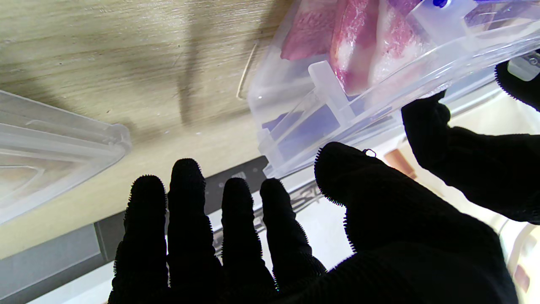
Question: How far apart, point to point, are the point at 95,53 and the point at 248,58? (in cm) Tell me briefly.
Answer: They're about 7.7 cm apart.

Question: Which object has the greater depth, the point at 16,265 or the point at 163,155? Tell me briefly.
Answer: The point at 16,265.

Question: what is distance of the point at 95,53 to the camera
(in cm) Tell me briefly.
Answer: Depth: 9.0 cm.

